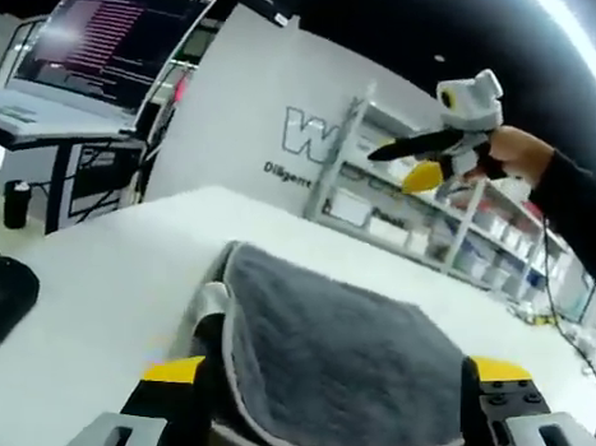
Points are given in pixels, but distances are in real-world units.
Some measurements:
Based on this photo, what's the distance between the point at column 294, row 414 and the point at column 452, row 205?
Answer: about 3.51 m
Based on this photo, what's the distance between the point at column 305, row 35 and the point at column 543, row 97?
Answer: about 2.67 m
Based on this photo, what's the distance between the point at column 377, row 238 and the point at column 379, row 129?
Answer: about 1.22 m
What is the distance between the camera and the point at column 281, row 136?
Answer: about 2.74 m
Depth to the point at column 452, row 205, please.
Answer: about 3.03 m
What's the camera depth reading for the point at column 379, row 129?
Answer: about 2.75 m
